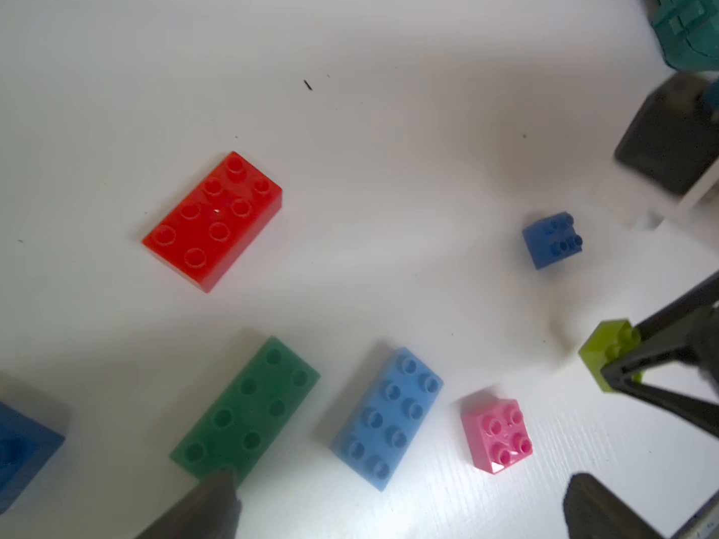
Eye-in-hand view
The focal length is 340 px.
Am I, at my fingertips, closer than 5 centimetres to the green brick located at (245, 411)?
No
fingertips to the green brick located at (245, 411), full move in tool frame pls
Left by 7.1 centimetres, then down by 2.5 centimetres, then forward by 5.5 centimetres
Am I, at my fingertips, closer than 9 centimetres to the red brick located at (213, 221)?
No
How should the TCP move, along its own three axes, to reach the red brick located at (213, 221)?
Left by 9.3 centimetres, then up by 4.4 centimetres, then forward by 10.5 centimetres
